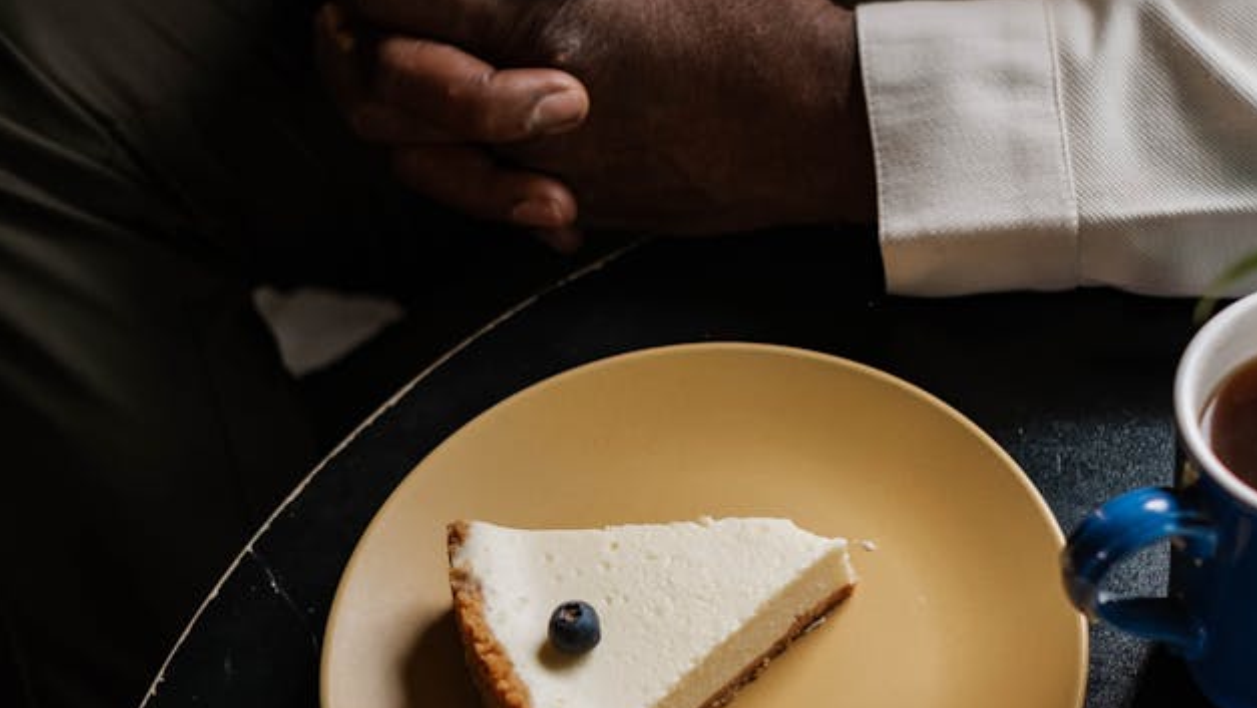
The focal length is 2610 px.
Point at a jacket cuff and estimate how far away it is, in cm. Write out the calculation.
Position in the image: (969, 145)
Endpoints: (945, 1), (993, 291)
Span in the image = √((993 - 945)² + (291 - 1)²) = 294 px
Actual span ≈ 9.1 cm
Distance = focal length · actual span / span in the image = 2610 · 9.1 / 294 = 80.8 cm
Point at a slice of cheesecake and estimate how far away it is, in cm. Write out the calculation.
Position in the image: (624, 634)
Endpoints: (480, 688), (845, 558)
Span in the image = √((845 - 480)² + (688 - 558)²) = 387 px
Actual span ≈ 10.9 cm
Distance = focal length · actual span / span in the image = 2610 · 10.9 / 387 = 73.5 cm
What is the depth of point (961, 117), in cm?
81.0
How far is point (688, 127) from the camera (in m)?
0.864
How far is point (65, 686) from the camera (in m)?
0.947
